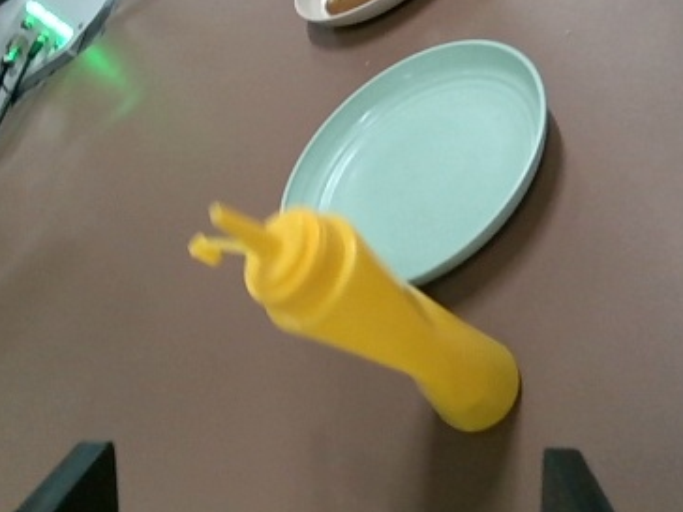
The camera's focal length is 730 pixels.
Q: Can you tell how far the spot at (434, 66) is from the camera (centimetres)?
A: 50.1 centimetres
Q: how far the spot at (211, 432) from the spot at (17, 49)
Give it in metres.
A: 0.935 metres
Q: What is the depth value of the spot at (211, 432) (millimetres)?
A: 467 millimetres
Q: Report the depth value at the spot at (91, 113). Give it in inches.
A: 37.2 inches
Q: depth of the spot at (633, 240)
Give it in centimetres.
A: 34.9 centimetres
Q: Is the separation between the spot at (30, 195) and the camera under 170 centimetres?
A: yes
